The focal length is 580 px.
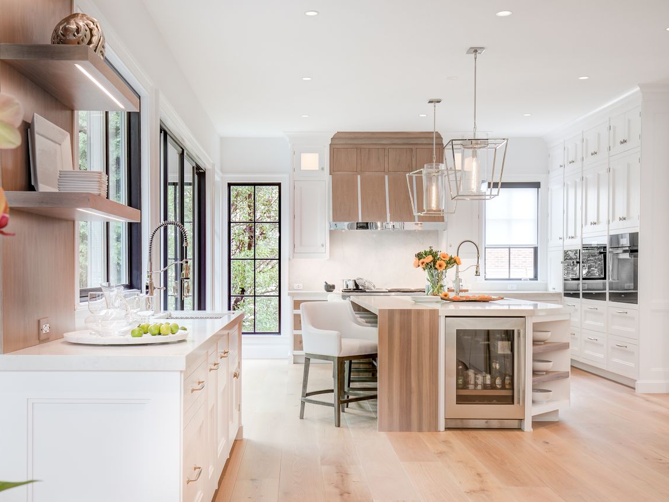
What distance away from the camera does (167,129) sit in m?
4.39

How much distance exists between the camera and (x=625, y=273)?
17.7ft

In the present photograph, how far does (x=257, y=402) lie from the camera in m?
4.78

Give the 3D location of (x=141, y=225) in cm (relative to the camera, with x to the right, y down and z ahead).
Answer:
(-119, -16, 359)

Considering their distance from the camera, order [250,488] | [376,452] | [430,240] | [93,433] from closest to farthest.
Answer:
[93,433] → [250,488] → [376,452] → [430,240]

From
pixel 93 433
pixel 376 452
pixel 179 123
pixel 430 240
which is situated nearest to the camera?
pixel 93 433

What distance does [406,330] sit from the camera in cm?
397

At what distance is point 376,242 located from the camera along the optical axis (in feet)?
23.7

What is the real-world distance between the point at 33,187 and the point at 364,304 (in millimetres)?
2919

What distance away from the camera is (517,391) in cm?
398

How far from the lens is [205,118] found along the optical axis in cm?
604

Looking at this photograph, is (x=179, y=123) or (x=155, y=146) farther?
(x=179, y=123)

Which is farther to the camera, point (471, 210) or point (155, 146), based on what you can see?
point (471, 210)

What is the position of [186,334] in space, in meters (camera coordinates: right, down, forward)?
(-0.58, 0.33, 2.27)

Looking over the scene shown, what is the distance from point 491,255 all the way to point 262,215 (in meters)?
2.93

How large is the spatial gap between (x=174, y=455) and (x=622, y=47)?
4150mm

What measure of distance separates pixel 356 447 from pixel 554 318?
173 cm

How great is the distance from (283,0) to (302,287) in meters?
4.13

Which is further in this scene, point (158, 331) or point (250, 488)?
point (250, 488)

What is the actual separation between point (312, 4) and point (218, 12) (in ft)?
2.00

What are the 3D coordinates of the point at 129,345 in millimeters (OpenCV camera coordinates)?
(-732, 337, 2073)

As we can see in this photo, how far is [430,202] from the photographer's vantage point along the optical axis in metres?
4.71

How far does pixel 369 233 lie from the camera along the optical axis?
723cm
